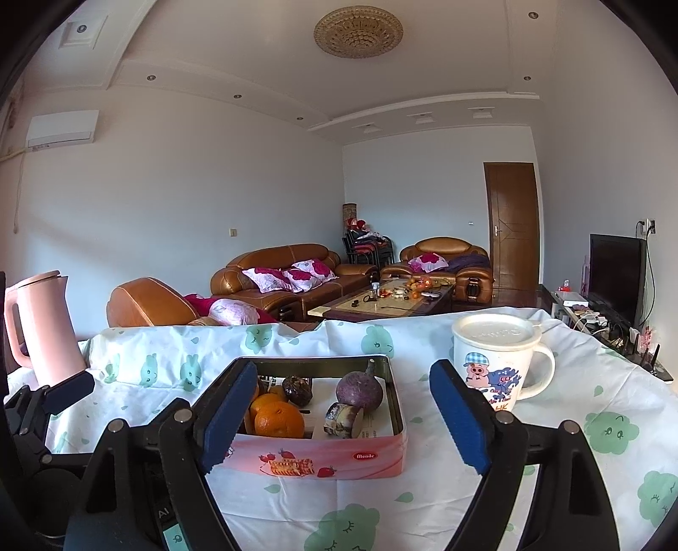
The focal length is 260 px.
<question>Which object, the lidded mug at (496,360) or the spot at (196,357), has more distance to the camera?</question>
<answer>spot at (196,357)</answer>
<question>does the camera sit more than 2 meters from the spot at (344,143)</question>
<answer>yes</answer>
